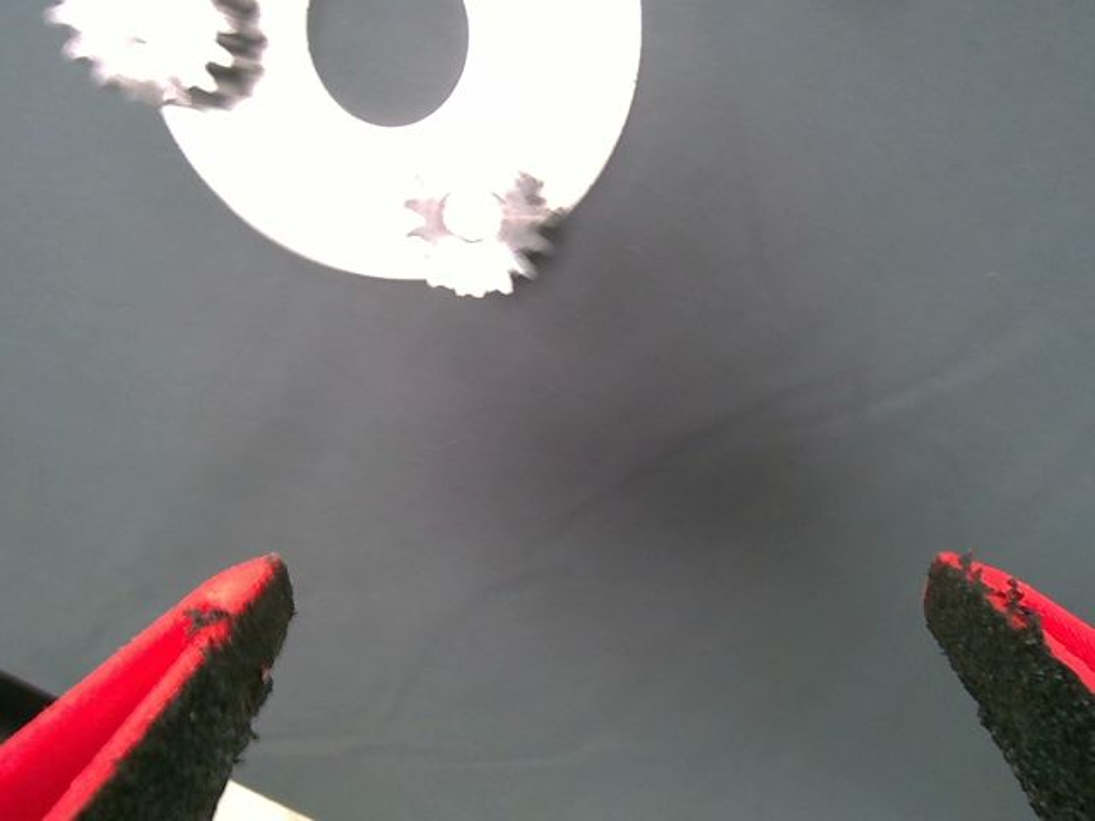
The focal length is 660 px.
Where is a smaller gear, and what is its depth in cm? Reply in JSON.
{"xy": [481, 231], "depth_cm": 18.4}
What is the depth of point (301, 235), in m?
0.202
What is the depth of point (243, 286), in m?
0.213
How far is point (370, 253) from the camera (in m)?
0.204
